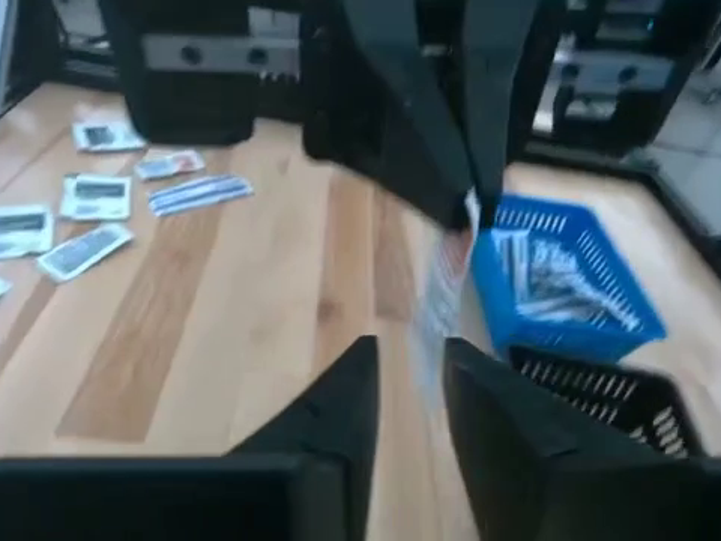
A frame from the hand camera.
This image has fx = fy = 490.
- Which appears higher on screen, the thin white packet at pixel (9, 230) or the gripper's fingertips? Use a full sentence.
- In the photo, the thin white packet at pixel (9, 230) appears higher than the gripper's fingertips.
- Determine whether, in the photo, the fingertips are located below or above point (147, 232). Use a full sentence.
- The fingertips appear below point (147, 232) in the photo.
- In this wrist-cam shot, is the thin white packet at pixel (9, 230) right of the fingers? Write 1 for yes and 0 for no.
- 0
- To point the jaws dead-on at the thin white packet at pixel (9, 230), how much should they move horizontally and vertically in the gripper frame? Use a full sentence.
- Aligning the claw with the thin white packet at pixel (9, 230) in the gripper's own frame takes 274 millimetres left and 41 millimetres down.
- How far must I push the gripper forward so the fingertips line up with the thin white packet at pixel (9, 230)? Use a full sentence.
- Only counting the approach direction, the thin white packet at pixel (9, 230) is forward of the fingertip plane by 250 millimetres.
